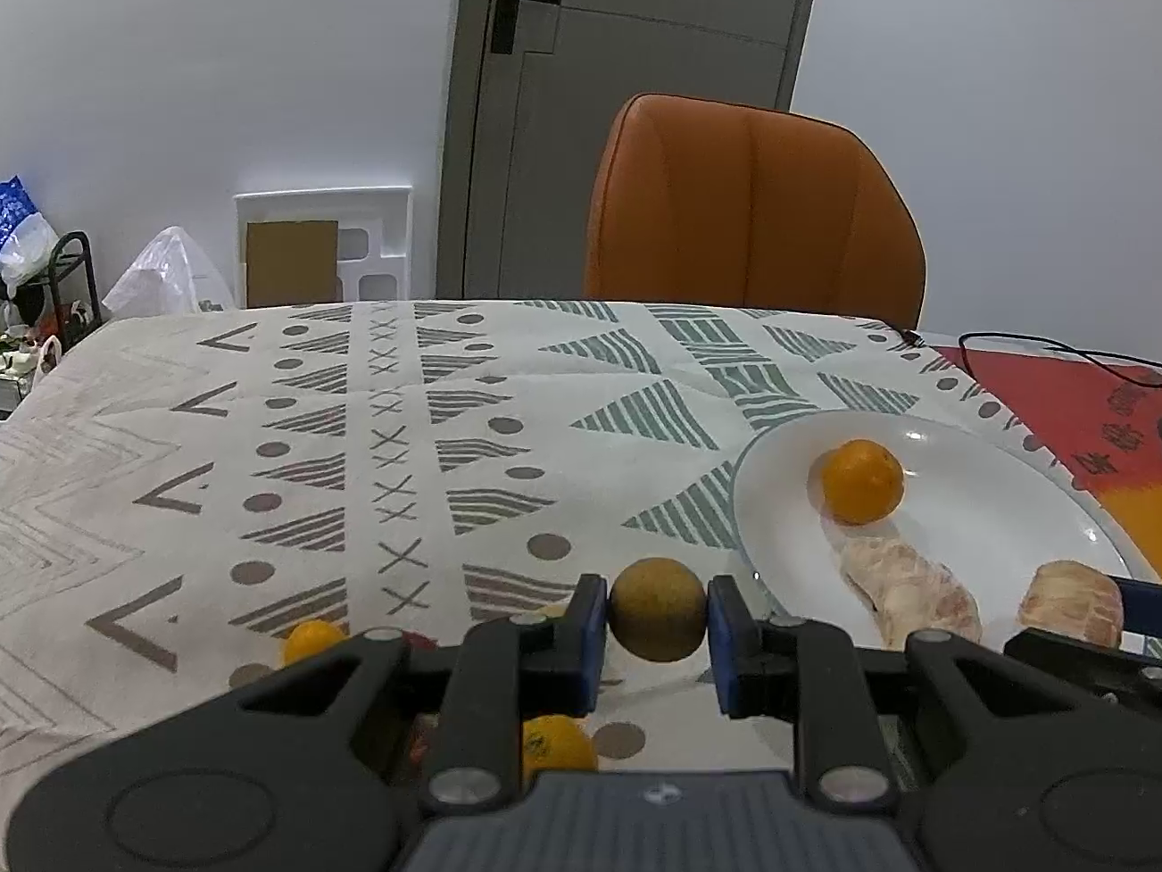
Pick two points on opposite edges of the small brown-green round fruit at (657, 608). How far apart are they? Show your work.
True span ~ 2.3 cm
Edge pixels: (657, 558), (657, 661)
Span in the image = 661 - 558 = 103 px
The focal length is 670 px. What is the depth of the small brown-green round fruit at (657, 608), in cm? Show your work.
Depth = focal length * true span / span in the image = 670 * 2.3 / 103 = 15.0 cm
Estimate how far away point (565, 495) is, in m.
0.299
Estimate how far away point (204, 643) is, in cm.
19.2
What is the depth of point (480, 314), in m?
0.456
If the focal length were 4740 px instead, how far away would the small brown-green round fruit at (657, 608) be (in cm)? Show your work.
Depth = focal length * true span / span in the image = 4740 * 2.3 / 103 = 105.8 cm
